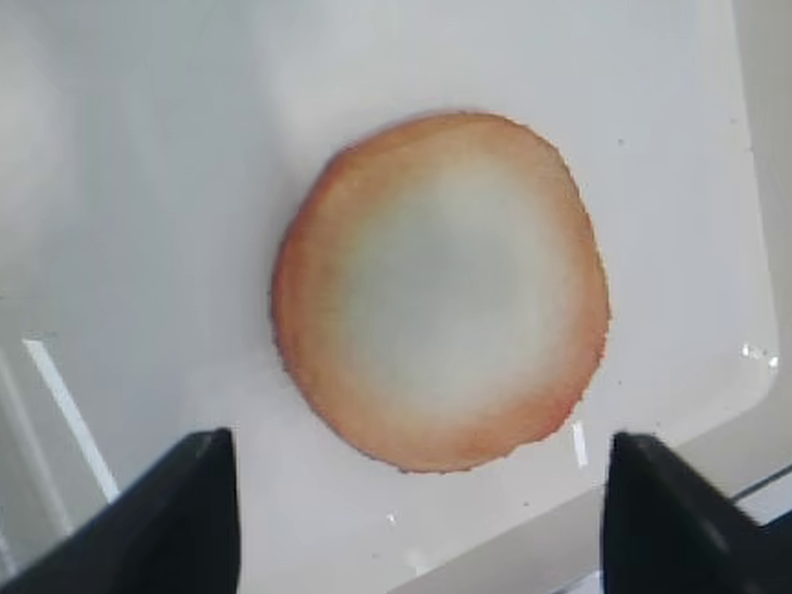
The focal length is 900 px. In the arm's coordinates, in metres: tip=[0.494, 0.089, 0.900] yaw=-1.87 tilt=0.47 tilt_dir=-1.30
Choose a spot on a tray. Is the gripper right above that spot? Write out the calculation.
Tray: pixel (112, 61)
Where the gripper would land: (238, 320)
Offset right in the image ≈ -0.028 m
Offset up in the image ≈ 0.063 m
Image right, in the arm's axes = (cos(yaw), sin(yaw)) = (cos(-1.87), sin(-1.87)) = (-0.295, -0.956)
Image up, in the arm's axes = (-sin(yaw), cos(yaw)) = (0.956, -0.295)
Move = offset right × image right + offset up × image up = -0.028 × (-0.295, -0.956) + 0.063 × (0.956, -0.295) = (0.068, 0.008) m
Goal = tip + move = (0.494, 0.089) + (0.068, 0.008) = (0.562, 0.097) m
Length of the move = √(0.068² + 0.008²) = 0.068 m
Lined up (within 0.02 m)? 0.068 ≥ 0.02, so no
